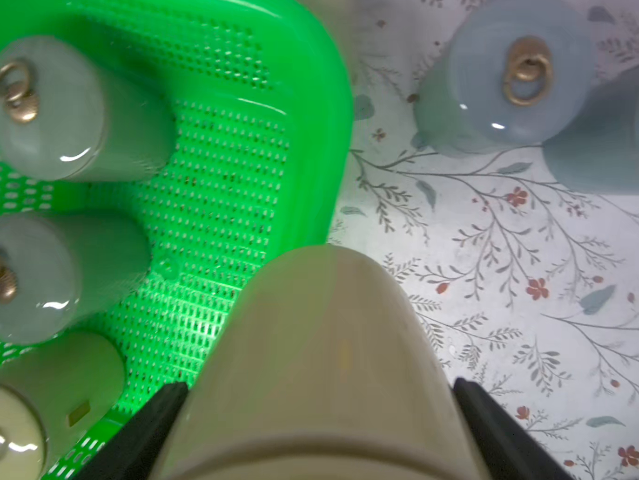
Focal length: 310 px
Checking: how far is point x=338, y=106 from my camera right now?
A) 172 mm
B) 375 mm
A
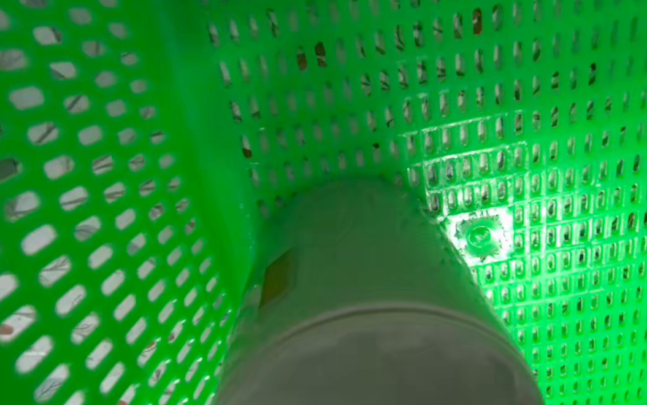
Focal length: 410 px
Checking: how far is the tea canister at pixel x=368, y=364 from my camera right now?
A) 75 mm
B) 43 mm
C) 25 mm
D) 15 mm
A
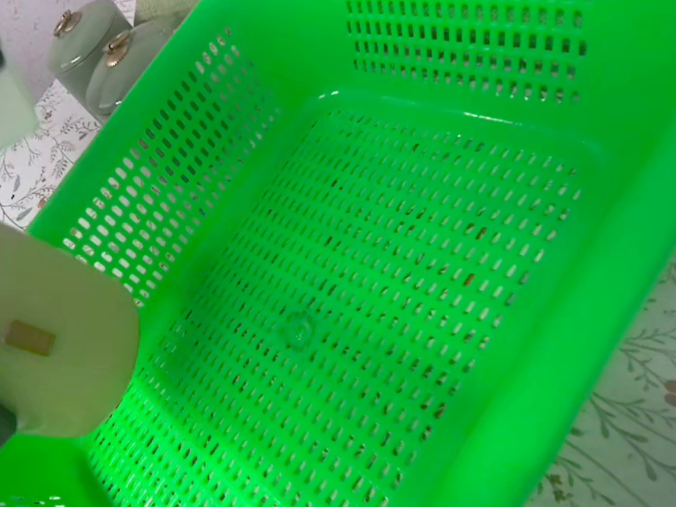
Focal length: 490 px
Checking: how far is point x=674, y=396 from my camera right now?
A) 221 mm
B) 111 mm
A
